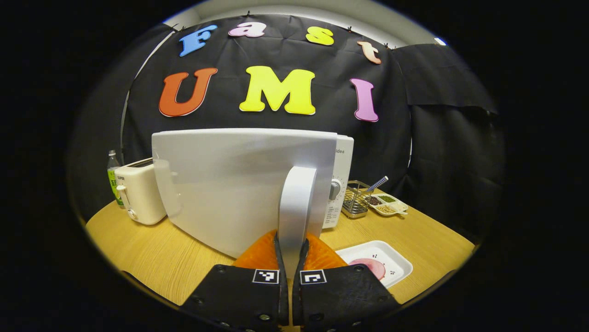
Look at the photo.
I want to know how far the surface at column 188, row 146 is from the camera. Use cm. Number only. Answer: 13.4
Calculate the distance from the surface at column 260, row 163 to the surface at column 296, row 201. Use cm. Number only. Answer: 4.8
Is the surface at column 296, row 201 less than 5.7 centimeters from the camera? Answer: No.
Work out whether the surface at column 291, row 197 or the surface at column 269, row 124 is the more distant one. Answer: surface at column 269, row 124
How far away from the viewer does the surface at column 301, row 217 sit? Use cm. Number only. Answer: 10.0
